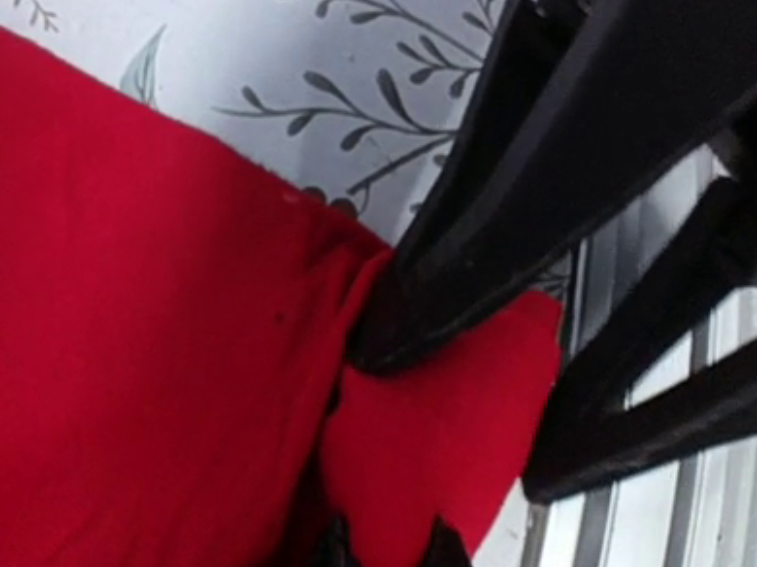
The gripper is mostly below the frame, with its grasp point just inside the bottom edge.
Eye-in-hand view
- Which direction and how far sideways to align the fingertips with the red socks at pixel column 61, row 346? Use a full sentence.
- The side-to-side move that centers the gripper on the red socks is 4.9 cm to the left.
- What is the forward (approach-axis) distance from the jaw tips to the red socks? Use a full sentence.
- The forward offset of the red socks from the gripper's fingertips along the tool axis is 1.0 cm.
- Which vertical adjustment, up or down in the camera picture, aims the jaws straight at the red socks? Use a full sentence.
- In the wrist camera frame, the gripper points at the red socks by going up.
